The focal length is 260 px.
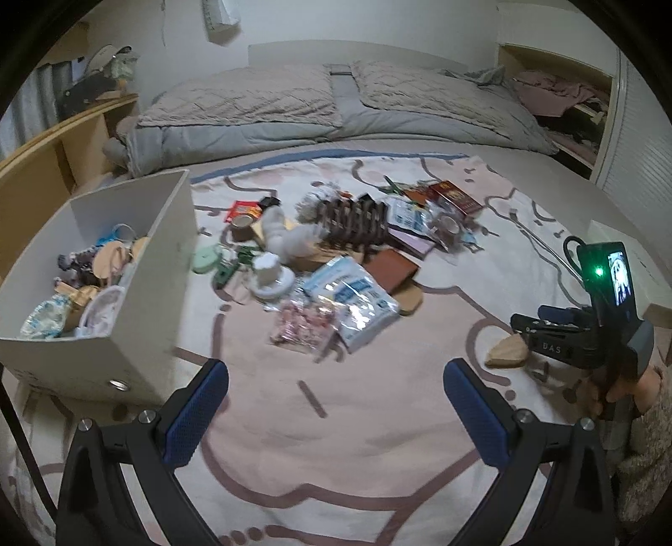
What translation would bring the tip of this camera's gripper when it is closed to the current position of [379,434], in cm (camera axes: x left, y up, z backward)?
(-3.5, -7.9, -4.5)

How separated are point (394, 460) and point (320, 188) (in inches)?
14.20

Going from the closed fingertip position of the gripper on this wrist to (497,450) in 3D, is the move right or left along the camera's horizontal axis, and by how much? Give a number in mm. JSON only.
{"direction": "right", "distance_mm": 51}

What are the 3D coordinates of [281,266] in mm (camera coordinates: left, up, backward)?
(56, 23, -274)

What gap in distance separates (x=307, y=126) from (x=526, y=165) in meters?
0.80

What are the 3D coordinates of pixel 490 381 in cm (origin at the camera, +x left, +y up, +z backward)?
(-14.7, -8.8, -19.9)

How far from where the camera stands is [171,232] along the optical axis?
0.25 meters

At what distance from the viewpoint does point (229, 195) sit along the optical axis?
17.65 inches

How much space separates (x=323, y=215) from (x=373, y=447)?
258mm

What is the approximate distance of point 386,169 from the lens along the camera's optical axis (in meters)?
0.50

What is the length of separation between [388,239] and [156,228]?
0.937 feet

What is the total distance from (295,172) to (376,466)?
1.635 feet

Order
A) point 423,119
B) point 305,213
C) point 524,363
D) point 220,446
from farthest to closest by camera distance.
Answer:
point 423,119 > point 305,213 > point 524,363 > point 220,446

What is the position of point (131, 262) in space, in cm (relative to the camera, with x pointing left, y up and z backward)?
(29.3, 3.8, -28.8)

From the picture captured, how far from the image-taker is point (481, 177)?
0.52m

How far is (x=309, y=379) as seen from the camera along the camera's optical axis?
0.21 metres

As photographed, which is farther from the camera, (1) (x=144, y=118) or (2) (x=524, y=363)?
(1) (x=144, y=118)

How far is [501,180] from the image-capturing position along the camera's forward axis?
19.42 inches

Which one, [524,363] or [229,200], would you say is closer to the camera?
[524,363]

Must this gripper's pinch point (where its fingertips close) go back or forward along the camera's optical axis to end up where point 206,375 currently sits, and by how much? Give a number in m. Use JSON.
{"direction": "back", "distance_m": 0.041}

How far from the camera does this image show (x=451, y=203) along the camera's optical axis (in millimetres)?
353

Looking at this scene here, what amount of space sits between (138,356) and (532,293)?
1.431 feet

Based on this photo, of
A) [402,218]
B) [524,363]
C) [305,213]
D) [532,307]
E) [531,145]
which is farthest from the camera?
[531,145]

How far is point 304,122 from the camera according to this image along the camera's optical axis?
0.69 m

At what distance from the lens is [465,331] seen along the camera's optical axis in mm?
240

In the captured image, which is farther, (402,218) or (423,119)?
(423,119)

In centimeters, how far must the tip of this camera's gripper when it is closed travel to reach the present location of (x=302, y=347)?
10.7
